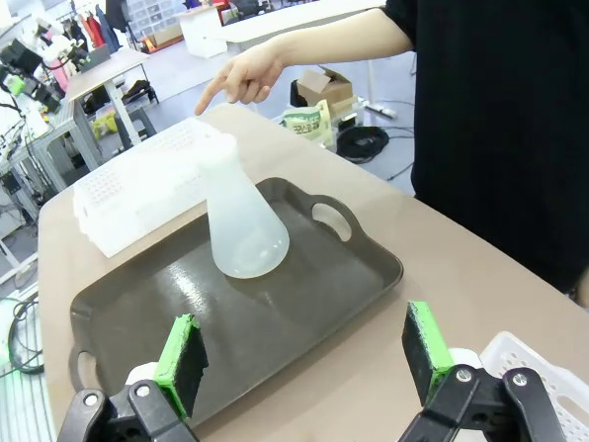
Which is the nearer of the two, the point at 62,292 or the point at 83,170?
the point at 62,292

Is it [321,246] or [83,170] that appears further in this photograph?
[83,170]

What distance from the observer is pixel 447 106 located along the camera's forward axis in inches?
17.41

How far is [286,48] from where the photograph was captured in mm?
503

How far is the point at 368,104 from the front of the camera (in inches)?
99.76

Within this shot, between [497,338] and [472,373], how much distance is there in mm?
221

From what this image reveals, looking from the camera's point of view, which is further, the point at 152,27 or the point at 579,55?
the point at 152,27

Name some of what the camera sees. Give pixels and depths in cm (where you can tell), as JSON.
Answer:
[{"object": "dark brown tray", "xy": [306, 296], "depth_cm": 42.3}, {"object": "empty white basket", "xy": [544, 370]}]

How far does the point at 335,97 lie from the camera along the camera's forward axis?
2.187 meters

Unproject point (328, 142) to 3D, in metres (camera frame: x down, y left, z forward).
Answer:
(-0.473, -0.205, 2.136)

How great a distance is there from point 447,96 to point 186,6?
5.909 meters

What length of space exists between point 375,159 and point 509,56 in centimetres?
180.5

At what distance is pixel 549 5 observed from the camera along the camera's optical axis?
0.254 metres

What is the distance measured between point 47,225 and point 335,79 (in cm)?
200.8

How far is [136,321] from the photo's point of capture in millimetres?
439

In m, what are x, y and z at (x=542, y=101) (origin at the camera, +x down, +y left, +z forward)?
(-0.135, -0.273, 0.316)

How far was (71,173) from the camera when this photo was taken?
233.2cm

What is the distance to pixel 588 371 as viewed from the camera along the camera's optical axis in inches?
10.41
